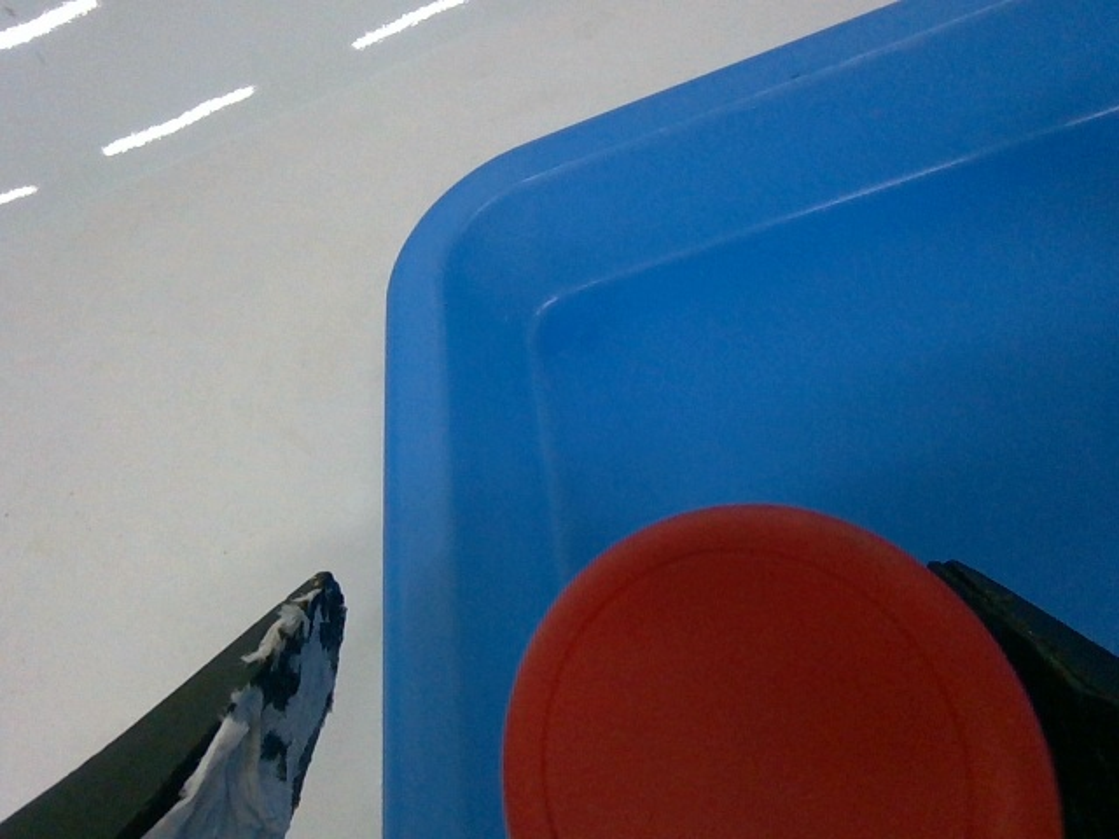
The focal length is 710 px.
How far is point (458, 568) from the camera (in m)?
0.120
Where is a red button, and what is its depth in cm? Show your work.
Pixel: (778, 684)
Edges: (520, 672), (1013, 672)
Size in pixels = 1013 - 520 = 493 px
True size ≈ 4.5 cm
Depth = focal length * true size / size in pixels = 710 * 4.5 / 493 = 6.5 cm
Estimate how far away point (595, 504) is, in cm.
15.0
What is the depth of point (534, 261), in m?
0.172
